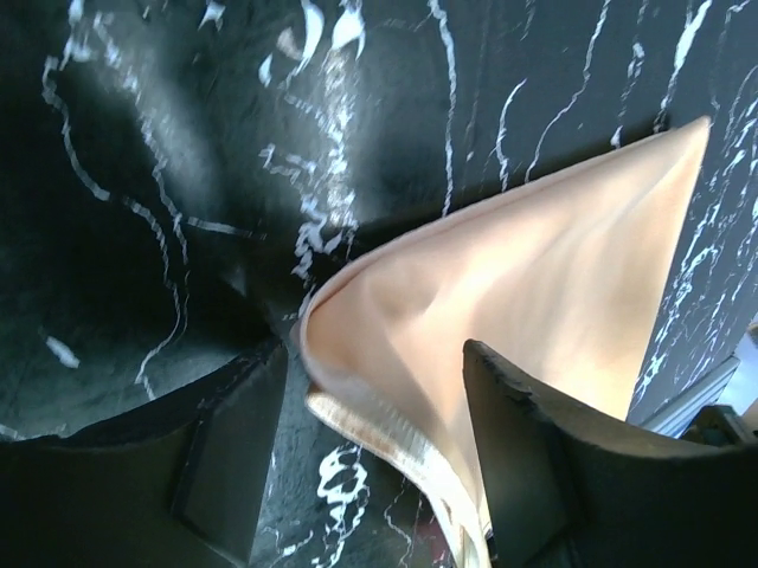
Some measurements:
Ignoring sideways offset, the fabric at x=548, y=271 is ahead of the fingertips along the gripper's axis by 3 inches.
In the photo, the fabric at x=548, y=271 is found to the right of the gripper.
